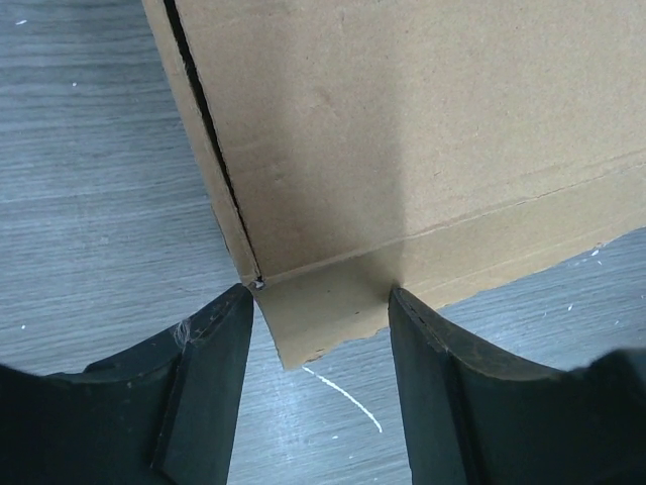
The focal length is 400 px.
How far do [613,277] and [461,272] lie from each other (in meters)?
0.165

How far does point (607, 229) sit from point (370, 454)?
188 millimetres

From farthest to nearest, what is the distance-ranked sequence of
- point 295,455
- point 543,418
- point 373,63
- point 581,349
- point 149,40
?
point 581,349 → point 295,455 → point 149,40 → point 373,63 → point 543,418

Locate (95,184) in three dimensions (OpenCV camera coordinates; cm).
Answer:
(-8.9, -2.3, 15.3)

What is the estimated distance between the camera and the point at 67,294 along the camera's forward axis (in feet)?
0.542

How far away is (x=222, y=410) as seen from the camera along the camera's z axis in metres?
0.106

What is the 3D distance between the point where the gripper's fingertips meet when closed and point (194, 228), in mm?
61

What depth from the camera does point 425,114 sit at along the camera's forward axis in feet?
0.368

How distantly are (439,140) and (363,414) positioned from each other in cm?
18.0

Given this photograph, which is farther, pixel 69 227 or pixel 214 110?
pixel 69 227

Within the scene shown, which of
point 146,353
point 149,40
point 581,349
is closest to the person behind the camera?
point 146,353

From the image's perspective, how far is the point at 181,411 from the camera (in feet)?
0.249

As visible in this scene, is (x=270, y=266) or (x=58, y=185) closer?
(x=270, y=266)

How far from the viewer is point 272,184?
0.110 metres

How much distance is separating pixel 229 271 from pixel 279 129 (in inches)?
3.64

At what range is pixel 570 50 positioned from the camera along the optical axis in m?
0.117

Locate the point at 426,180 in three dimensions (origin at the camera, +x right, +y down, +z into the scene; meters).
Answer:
(0.031, -0.019, 0.120)

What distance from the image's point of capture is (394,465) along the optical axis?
263 millimetres

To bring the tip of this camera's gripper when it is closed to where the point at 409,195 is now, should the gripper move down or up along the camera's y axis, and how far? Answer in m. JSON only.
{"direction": "up", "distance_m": 0.032}

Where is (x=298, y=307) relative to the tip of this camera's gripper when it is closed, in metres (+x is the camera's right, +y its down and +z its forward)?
(-0.006, 0.005, -0.014)

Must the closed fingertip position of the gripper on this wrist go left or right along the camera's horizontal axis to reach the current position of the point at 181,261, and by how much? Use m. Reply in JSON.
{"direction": "left", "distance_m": 0.060}

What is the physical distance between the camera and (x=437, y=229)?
0.128 m

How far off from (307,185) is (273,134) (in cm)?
1.7

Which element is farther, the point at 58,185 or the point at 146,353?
the point at 58,185

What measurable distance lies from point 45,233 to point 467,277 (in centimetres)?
16.7

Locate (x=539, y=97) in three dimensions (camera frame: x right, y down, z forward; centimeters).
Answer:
(6.6, -4.5, 11.9)

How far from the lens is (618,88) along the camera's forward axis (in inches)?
4.91
